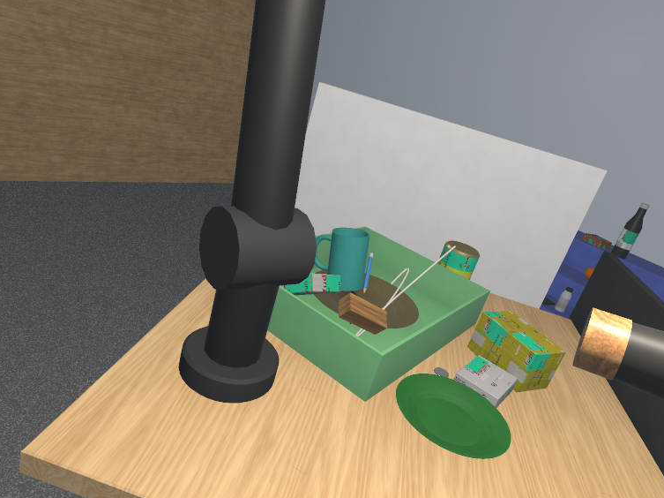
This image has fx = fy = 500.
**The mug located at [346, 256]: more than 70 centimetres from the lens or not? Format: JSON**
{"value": true}

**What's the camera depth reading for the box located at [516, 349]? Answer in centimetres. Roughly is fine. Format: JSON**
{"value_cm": 80}

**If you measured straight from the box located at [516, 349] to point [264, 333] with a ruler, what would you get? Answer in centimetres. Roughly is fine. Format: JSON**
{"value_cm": 42}

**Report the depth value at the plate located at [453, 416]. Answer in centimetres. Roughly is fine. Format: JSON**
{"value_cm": 69}

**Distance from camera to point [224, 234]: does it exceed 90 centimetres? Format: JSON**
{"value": false}

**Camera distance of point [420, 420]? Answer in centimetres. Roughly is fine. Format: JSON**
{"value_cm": 66}

